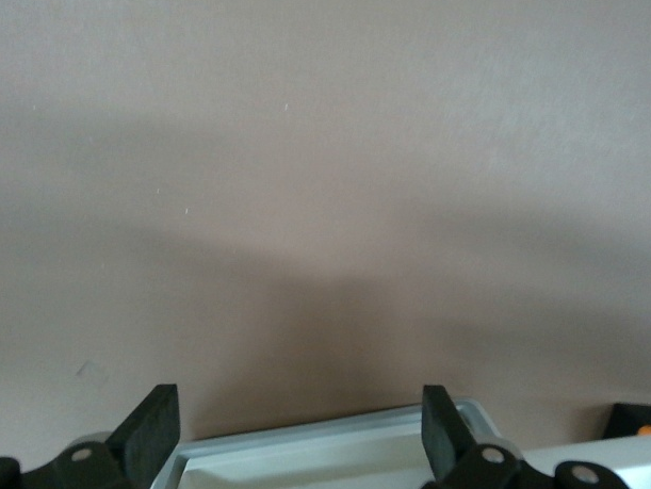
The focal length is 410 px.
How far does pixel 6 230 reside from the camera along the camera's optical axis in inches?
12.68

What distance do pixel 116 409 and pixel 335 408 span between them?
199 millimetres

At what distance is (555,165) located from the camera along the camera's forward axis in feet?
1.03

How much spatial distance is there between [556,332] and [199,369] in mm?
314

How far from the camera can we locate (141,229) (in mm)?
324

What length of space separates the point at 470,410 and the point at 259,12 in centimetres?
35.6

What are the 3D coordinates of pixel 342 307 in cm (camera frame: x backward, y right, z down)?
(-34.5, 1.4, 5.3)

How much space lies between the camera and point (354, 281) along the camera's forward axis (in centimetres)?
33.9

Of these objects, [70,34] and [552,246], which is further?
[552,246]

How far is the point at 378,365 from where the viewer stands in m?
0.36

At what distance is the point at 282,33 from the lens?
0.29m

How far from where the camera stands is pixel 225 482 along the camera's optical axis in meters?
0.36

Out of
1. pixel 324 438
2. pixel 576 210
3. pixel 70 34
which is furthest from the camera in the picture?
pixel 324 438

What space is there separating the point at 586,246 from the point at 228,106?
30.2cm

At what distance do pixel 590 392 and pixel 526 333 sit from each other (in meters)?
0.09

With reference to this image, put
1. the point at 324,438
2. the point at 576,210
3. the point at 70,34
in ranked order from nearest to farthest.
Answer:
the point at 70,34, the point at 576,210, the point at 324,438

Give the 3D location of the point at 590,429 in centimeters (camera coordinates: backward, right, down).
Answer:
(-38.6, 25.3, 17.7)

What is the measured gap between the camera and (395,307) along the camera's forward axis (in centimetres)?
34.6

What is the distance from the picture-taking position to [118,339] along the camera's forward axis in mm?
351

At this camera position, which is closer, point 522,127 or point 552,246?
point 522,127

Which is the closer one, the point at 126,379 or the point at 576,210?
the point at 576,210

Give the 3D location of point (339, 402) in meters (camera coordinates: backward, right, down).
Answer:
(-0.373, 0.013, 0.144)

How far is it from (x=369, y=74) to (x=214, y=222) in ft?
0.52
